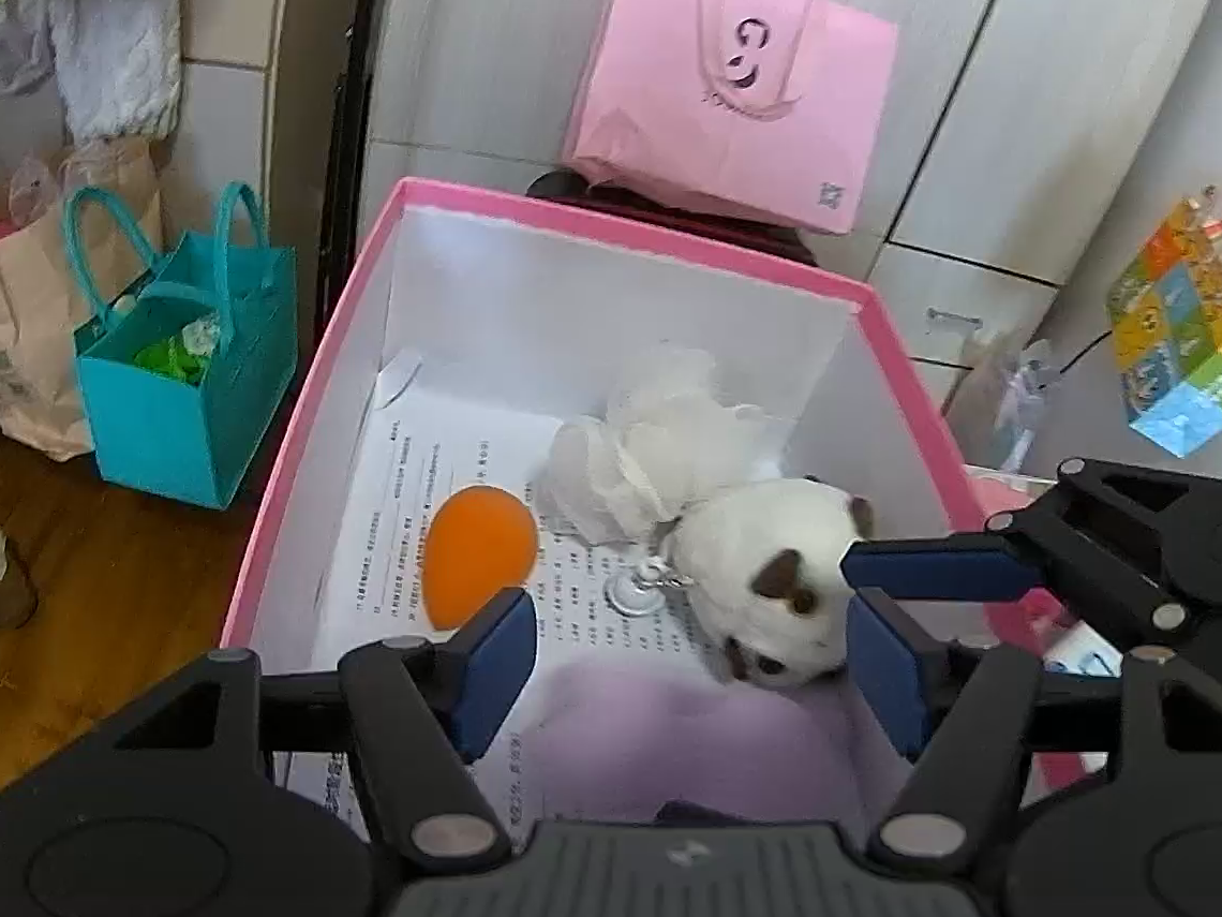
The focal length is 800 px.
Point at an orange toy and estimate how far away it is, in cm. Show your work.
Location: (480, 547)
Edges: (423, 584), (529, 510)
Size in the image = sqrt((529 - 423)^2 + (584 - 510)^2) = 129 px
Actual size: about 4.6 cm
Depth = focal length * actual size / size in the image = 800 * 4.6 / 129 = 28.5 cm
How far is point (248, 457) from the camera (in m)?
0.861
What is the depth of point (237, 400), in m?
0.804
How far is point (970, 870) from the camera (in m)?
0.058
